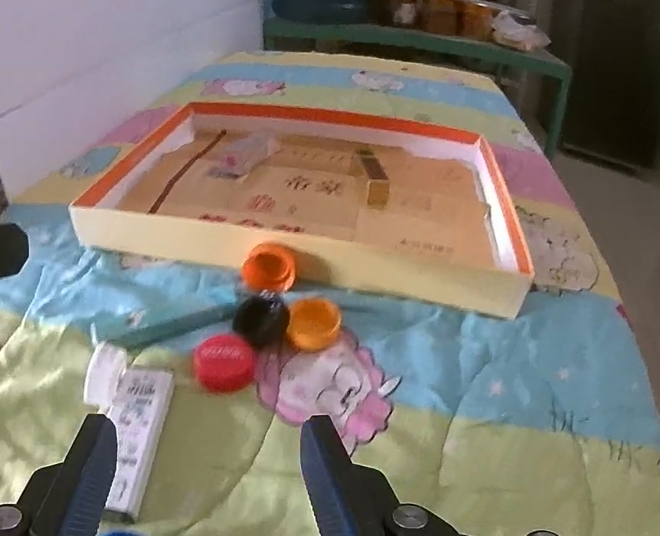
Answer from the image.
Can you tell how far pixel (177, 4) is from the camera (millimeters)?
Approx. 612 mm
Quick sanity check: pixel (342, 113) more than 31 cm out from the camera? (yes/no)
Yes
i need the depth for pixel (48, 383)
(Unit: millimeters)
Approx. 203 mm
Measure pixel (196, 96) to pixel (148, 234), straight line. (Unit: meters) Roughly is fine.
Approx. 0.37 m
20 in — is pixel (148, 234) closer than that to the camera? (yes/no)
Yes
